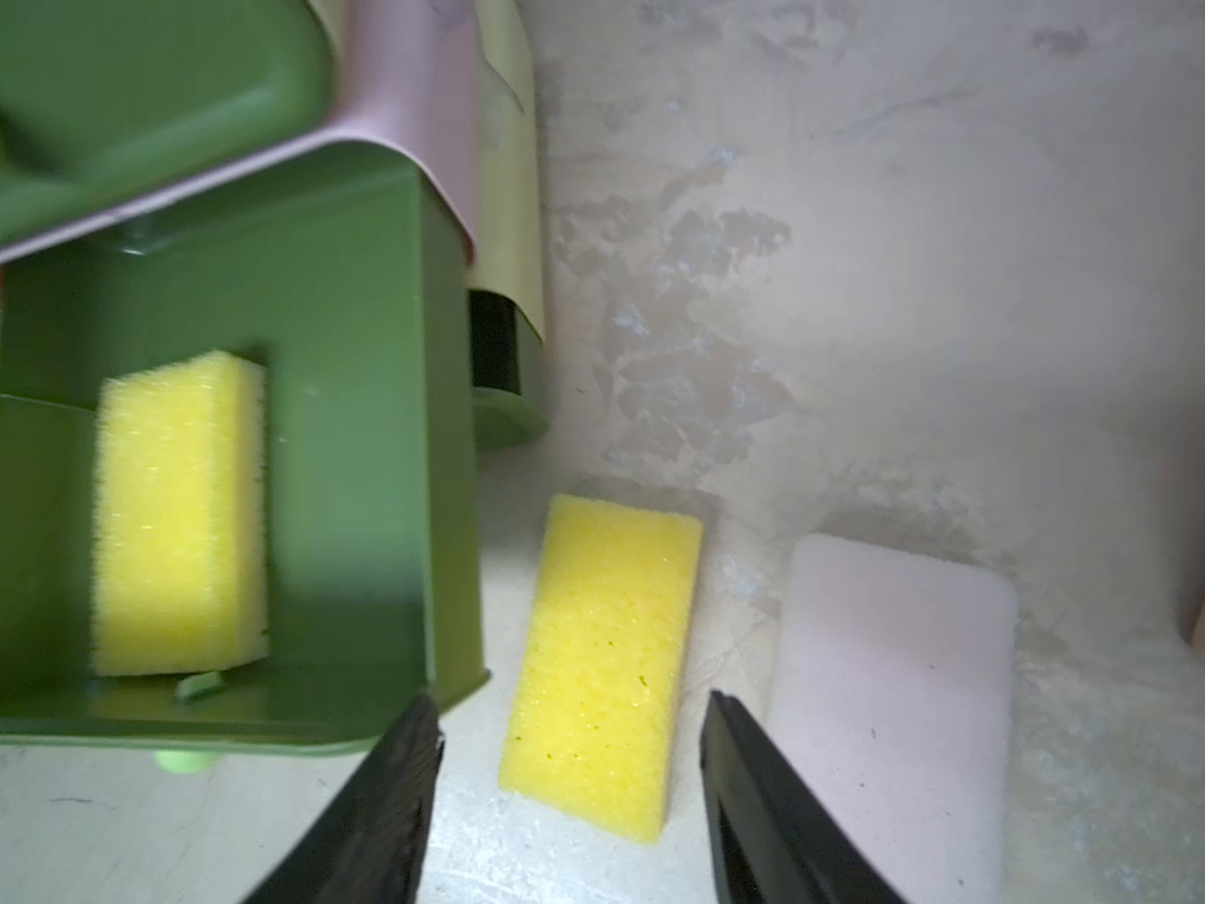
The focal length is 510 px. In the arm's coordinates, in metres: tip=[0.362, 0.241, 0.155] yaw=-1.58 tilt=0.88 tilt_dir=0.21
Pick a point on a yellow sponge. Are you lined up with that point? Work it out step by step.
Yellow sponge: at (593, 713)
Where the gripper would land if lowered vertically: (652, 701)
Gap right in the image ≈ -0.024 m
Gap up in the image ≈ -0.004 m
Image right, in the arm's axes = (cos(yaw), sin(yaw)) = (cos(-1.58), sin(-1.58)) = (-0.009, -1.000)
Image up, in the arm's axes = (-sin(yaw), cos(yaw)) = (1.000, -0.009)
Move = gap right × image right + gap up × image up = -0.024 × (-0.009, -1.000) + (-0.004) × (1.000, -0.009) = (-0.004, 0.024) m
Target = tip + move = (0.362, 0.241) + (-0.004, 0.024) = (0.358, 0.265) m
Length of the move = √((-0.004)² + 0.024²) = 0.024 m
Lined up (within 0.02 m)? 0.024 ≥ 0.02, so no
